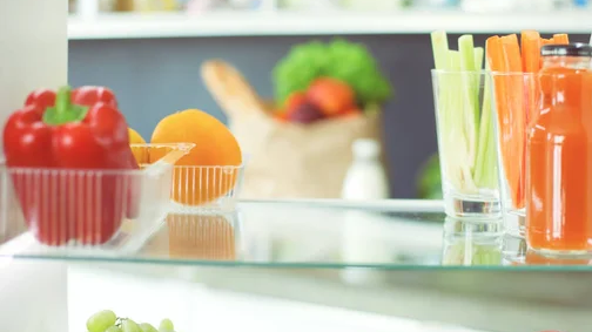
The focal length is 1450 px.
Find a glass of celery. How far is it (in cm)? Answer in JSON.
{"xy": [464, 130], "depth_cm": 128.2}
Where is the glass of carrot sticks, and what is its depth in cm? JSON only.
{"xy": [515, 113], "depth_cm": 123.9}
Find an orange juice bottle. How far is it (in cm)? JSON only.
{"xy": [564, 157], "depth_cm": 113.5}
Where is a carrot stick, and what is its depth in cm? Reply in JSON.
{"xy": [509, 110], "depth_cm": 124.2}
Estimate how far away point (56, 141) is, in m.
1.15
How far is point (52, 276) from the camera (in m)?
1.40
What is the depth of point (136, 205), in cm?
115.4
